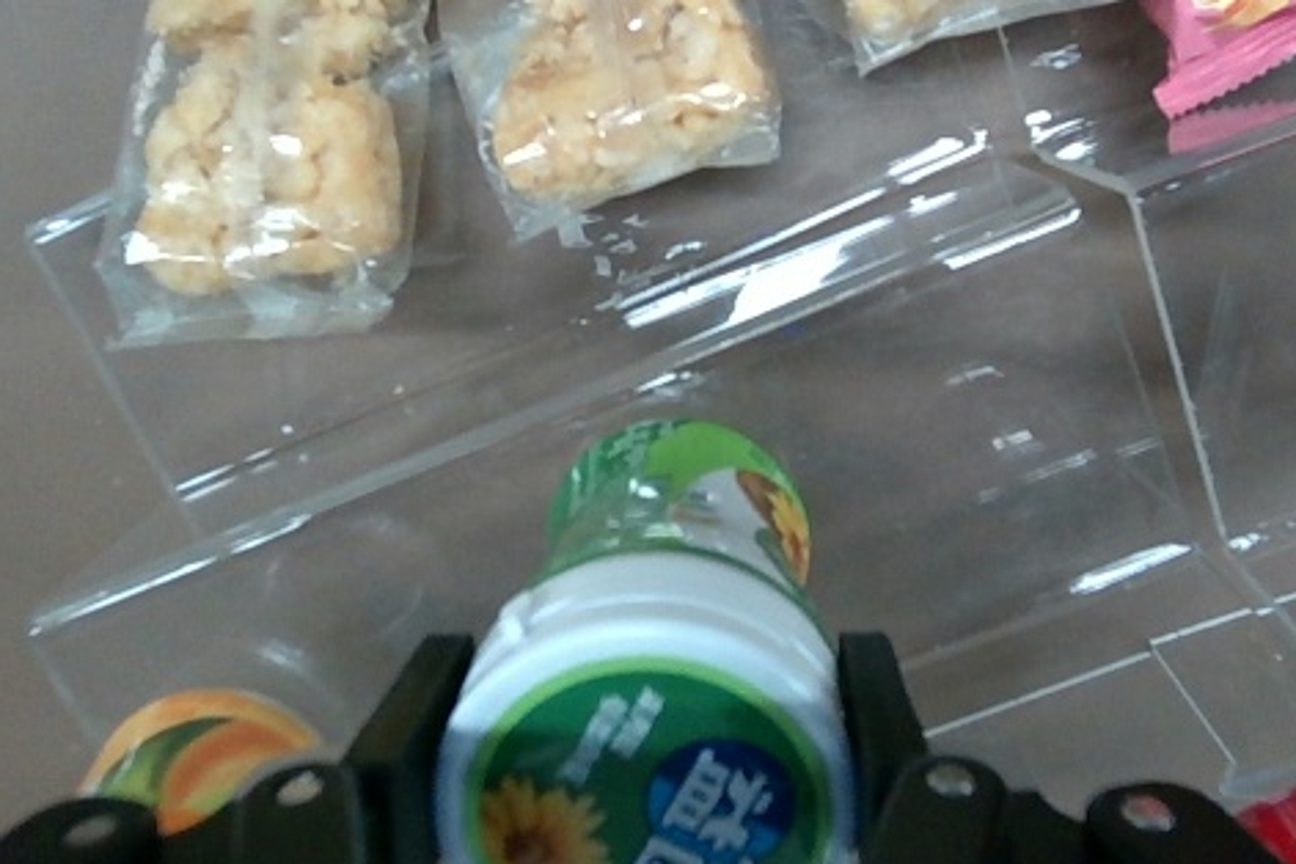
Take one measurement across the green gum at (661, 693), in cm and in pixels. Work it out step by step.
Real size ≈ 4.5 cm
Edge pixels: (458, 693), (840, 693)
Size in pixels = 840 − 458 = 382 px
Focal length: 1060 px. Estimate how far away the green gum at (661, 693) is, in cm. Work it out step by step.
Distance = focal length × real size / size in pixels = 1060 × 4.5 / 382 = 12.5 cm
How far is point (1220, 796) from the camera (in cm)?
31.5
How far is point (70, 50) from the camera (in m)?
0.28
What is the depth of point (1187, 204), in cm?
28.0
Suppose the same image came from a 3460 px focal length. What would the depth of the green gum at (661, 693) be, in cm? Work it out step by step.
Distance = focal length × real size / size in pixels = 3460 × 4.5 / 382 = 40.8 cm
